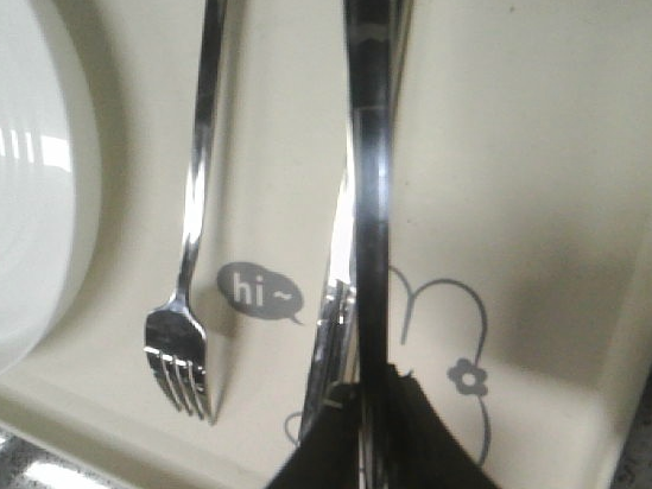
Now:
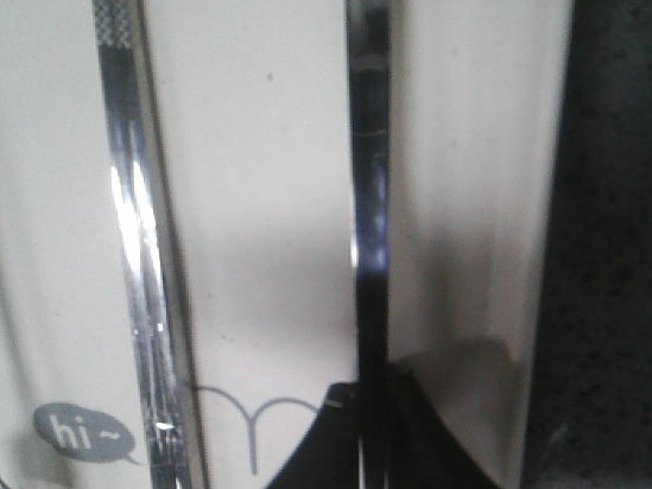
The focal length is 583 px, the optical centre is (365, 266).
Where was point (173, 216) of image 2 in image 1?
[395, 114]
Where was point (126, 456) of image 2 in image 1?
[291, 316]
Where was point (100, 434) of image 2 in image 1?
[274, 294]
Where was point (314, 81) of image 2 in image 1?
[548, 17]
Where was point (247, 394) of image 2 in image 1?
[415, 272]
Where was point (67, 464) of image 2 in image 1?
[235, 317]
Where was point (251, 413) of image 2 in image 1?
[414, 290]
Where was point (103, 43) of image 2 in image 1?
out of view
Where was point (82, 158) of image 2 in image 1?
[331, 58]
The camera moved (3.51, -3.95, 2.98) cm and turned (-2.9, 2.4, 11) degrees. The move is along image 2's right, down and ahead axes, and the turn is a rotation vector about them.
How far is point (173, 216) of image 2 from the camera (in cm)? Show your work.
Same point in image 1: (395, 114)
Lens distortion: small
With the camera's turn undone = (395, 114) rotated by (2.9, -2.4, -11) degrees = (338, 82)
Shift in x = 338 - 173 = 165 px
Pixels from centre = 338 - 365 = -27 px
Depth = (focal length × move right - pixels from centre × move ahead) / shift = (583 × 3.51 - (-27) × 2.98) / 165 = (2046.33 - (-80.46)) / 165 = 2126.79 / 165 = 12.9 cm
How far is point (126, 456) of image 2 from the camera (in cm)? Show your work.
Same point in image 1: (291, 316)
Lens distortion: small
With the camera's turn undone = (291, 316) rotated by (2.9, -2.4, -11) degrees = (275, 302)
Shift in y = 302 - 456 = -154 px
Pixels from centre = 302 - 266 = 36 px
Depth = (focal length × move down - pixels from centre × move ahead) / shift = (583 × (-3.95) - 36 × 2.98) / (-154) = (-2302.85 - 107.28) / (-154) = -2410.13 / (-154) = 15.7 cm
